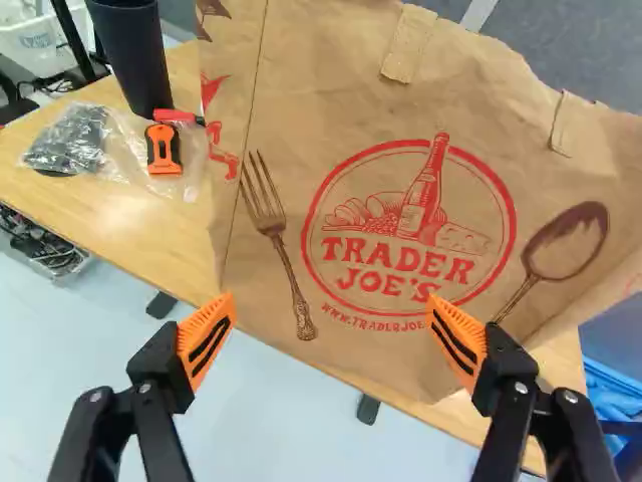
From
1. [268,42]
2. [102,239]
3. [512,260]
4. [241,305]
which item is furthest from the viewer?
[102,239]

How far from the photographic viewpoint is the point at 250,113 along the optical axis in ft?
0.512

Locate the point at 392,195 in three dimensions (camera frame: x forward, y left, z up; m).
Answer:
(0.188, -0.049, 0.043)

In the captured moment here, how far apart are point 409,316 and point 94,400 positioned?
23.7 cm

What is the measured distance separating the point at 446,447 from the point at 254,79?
1.259m

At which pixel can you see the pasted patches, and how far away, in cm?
(409, 45), 14.0 cm

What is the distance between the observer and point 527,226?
7.03 inches

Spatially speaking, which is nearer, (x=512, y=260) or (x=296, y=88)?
(x=296, y=88)

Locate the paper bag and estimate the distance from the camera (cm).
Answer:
(401, 241), 20.8 cm

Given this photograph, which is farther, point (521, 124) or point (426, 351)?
point (426, 351)

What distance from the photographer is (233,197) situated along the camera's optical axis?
18.3 cm

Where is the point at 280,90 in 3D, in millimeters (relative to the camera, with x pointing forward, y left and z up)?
(151, 32, 102)

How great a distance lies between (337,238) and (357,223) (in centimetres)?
2.2

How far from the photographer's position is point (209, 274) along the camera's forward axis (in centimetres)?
32.5

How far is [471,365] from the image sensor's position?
12.3 cm

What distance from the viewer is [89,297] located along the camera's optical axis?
31.98 inches

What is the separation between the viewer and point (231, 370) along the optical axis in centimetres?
84.3

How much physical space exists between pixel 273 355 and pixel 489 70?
0.970 meters

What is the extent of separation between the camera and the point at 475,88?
14.7cm
